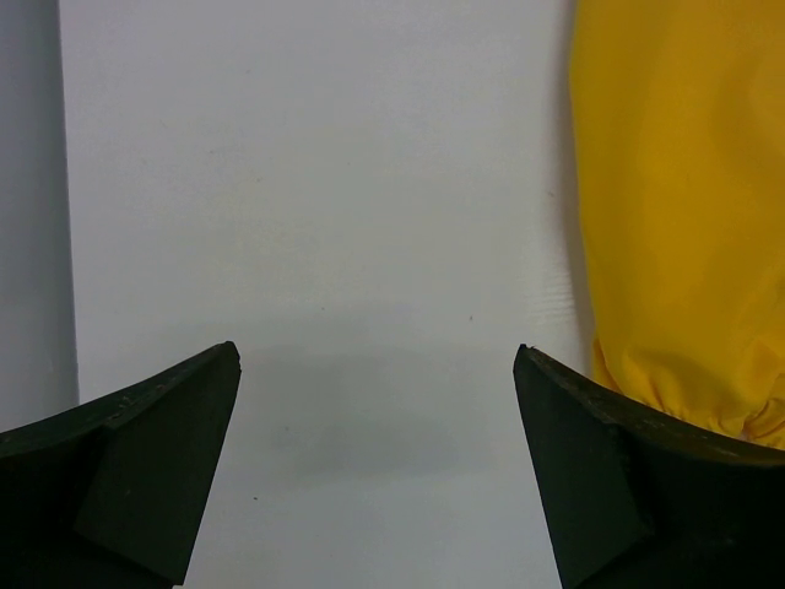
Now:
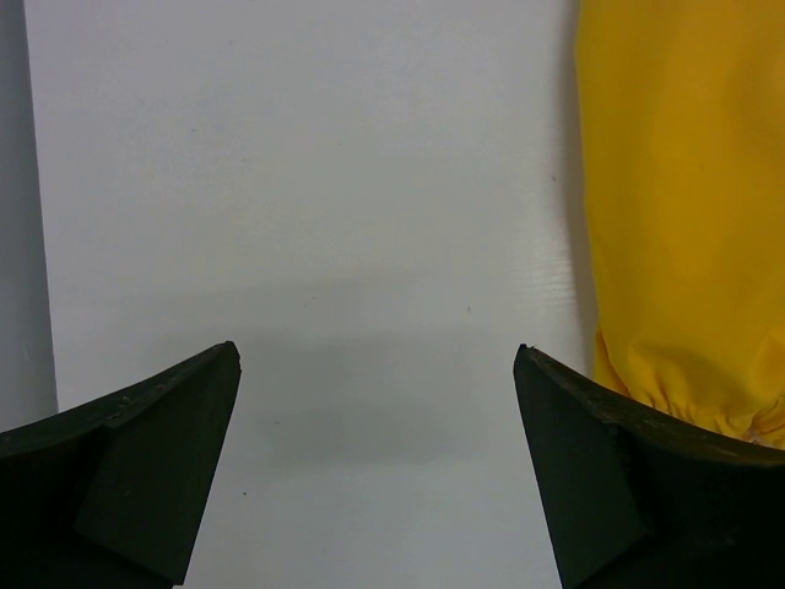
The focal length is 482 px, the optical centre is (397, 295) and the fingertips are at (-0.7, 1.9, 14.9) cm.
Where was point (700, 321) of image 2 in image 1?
[690, 327]
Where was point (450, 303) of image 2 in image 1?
[453, 316]
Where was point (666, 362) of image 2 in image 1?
[659, 367]
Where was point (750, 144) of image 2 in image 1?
[735, 155]
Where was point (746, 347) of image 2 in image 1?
[734, 352]
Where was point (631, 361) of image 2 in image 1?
[626, 367]
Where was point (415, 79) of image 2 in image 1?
[418, 101]
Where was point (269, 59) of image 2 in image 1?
[281, 86]
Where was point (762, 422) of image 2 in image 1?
[754, 426]
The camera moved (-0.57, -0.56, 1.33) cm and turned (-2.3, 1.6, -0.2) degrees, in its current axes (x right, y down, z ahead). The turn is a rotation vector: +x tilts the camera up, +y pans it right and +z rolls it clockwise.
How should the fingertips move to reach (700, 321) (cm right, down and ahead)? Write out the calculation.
Same point in image 1: (690, 327)
Lens distortion: small
Without the rotation = (690, 327) rotated by (2.3, -1.6, 0.2) degrees = (671, 308)
Shift in x = 671 − 700 = -29 px
Pixels from centre = 671 − 397 = 274 px
Depth = (focal length × move right − pixels from centre × move ahead) / shift = (482 × (-0.57) − 274 × 1.33) / (-29) = (-274.74 − 364.42) / (-29) = -639.16 / (-29) = 22.0 cm
Right of the camera ≈ 14.0 cm
Down from the camera ≈ 1.2 cm
From the fingertips = (right, down, depth) − fingertips = (14.0, 1.2, 22.0) − (-0.7, 1.9, 14.9) = (14.7, -0.7, 7.1) cm
Between the fingers? no
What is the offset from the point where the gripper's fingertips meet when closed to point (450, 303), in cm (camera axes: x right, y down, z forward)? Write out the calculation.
Same point in image 1: (453, 316)
Lens distortion: small
Without the rotation = (453, 316) rotated by (2.3, -1.6, 0.2) degrees = (439, 297)
Shift in x = 439 − 450 = -11 px
Pixels from centre = 439 − 397 = 42 px
Depth = (focal length × move right − pixels from centre × move ahead) / shift = (482 × (-0.57) − 42 × 1.33) / (-11) = (-274.74 − 55.86) / (-11) = -330.6 / (-11) = 30.1 cm
Right of the camera = (x − centre x) × depth / focal length = (450 − 397) × 30.1 / 482 = 3.3 cm
Down from the camera = (y − centre y) × depth / focal length = (303 − 295) × 30.1 / 482 = 0.5 cm
From the fingertips = (right, down, depth) − fingertips = (3.3, 0.5, 30.1) − (-0.7, 1.9, 14.9) = (4.0, -1.4, 15.2) cm
Between the fingers? no
